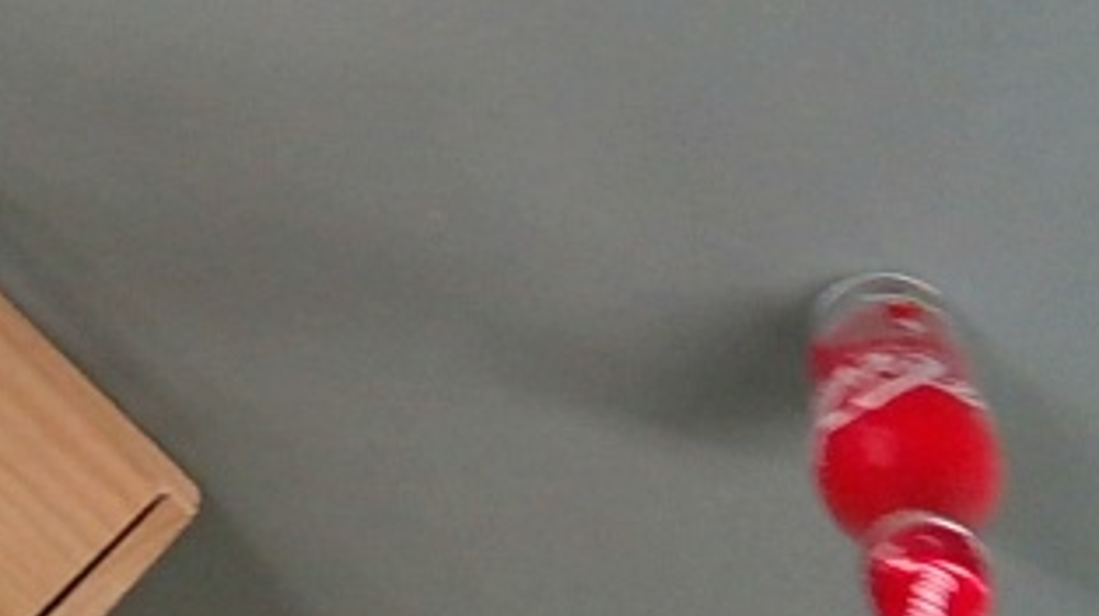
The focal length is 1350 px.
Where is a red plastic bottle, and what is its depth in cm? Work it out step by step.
Location: (908, 467)
Opposite edges: (820, 490), (993, 433)
Size in the image = sqrt((993 - 820)^2 + (490 - 433)^2) = 182 px
Physical size: about 5.1 cm
Distance = focal length * physical size / size in the image = 1350 * 5.1 / 182 = 37.8 cm
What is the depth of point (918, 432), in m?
0.375
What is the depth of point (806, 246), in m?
0.492
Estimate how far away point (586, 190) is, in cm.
50.7
